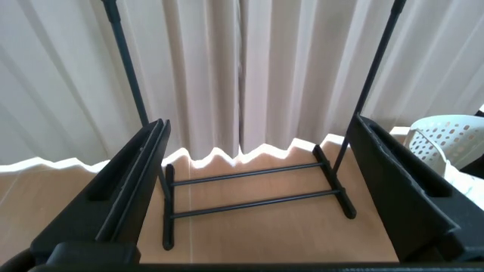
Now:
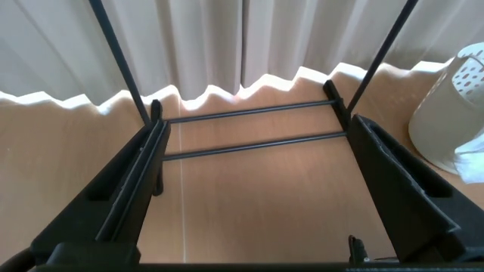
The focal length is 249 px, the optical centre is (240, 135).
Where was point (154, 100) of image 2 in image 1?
[168, 165]
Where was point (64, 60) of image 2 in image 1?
[101, 135]
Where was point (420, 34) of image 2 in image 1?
[388, 107]
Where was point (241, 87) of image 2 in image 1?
[240, 150]
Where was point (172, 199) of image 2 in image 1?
[182, 254]
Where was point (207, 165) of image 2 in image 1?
[214, 221]
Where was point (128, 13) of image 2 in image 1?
[154, 100]
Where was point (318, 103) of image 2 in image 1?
[308, 165]
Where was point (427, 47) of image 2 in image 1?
[397, 115]
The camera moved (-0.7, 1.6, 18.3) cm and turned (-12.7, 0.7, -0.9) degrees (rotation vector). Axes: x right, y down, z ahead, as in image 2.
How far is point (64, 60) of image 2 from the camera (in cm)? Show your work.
Match in image 1: (101, 135)
Lens distortion: small
Without the rotation = (101, 135) rotated by (12.7, -0.7, 0.9) degrees = (94, 76)
Shift in x = 94 - 64 = 30 px
Pixels from centre = 94 - 240 = -146 px
Depth = (focal length * move right - pixels from centre * move ahead) / shift = (249 * (-0.7) - (-146) * 18.3) / 30 = (-174.3 - (-2671.8)) / 30 = 2497.5 / 30 = 83.2 cm
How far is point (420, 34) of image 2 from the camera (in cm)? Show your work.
Match in image 1: (388, 107)
Lens distortion: small
Without the rotation = (388, 107) rotated by (12.7, -0.7, 0.9) degrees = (392, 52)
Shift in x = 392 - 420 = -28 px
Pixels from centre = 392 - 240 = 152 px
Depth = (focal length * move right - pixels from centre * move ahead) / shift = (249 * (-0.7) - 152 * 18.3) / (-28) = (-174.3 - 2781.6) / (-28) = -2955.9 / (-28) = 105.6 cm
